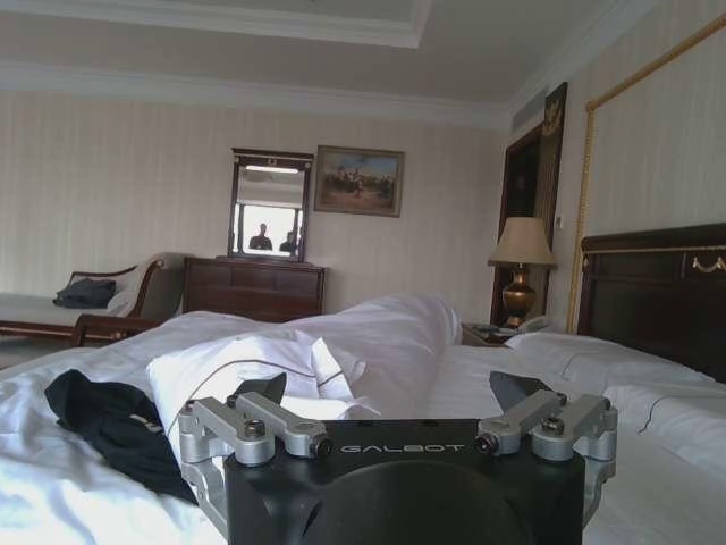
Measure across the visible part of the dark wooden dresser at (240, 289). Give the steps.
Actual size: about 113.3 cm
Edge pixels: (185, 286), (322, 294)
Size in the image = sqrt((322 - 185)^2 + (294 - 286)^2) = 137 px
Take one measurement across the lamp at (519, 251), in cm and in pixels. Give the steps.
Actual size: about 57.7 cm
Edge pixels: (510, 217), (533, 304)
Size in the image = sqrt((533 - 510)^2 + (304 - 217)^2) = 90 px
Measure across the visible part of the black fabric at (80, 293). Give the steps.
Actual size: about 44.4 cm
Edge pixels: (57, 293), (114, 293)
Size in the image = 114 - 57 = 57 px
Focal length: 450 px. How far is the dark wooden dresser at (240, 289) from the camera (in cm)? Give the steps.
Depth = focal length * actual size / size in the image = 450 * 113.3 / 137 = 372.2 cm
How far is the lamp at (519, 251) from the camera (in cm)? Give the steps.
Depth = focal length * actual size / size in the image = 450 * 57.7 / 90 = 288.5 cm
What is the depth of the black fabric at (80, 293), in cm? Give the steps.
Depth = focal length * actual size / size in the image = 450 * 44.4 / 57 = 350.5 cm
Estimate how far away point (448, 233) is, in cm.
418.9
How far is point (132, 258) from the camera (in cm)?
413.8
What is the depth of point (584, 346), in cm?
187.8
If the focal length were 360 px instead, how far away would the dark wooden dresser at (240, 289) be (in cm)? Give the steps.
Depth = focal length * actual size / size in the image = 360 * 113.3 / 137 = 297.7 cm
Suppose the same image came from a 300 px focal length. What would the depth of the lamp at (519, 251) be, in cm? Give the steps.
Depth = focal length * actual size / size in the image = 300 * 57.7 / 90 = 192.3 cm
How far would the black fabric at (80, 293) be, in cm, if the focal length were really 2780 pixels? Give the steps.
Depth = focal length * actual size / size in the image = 2780 * 44.4 / 57 = 2165.5 cm
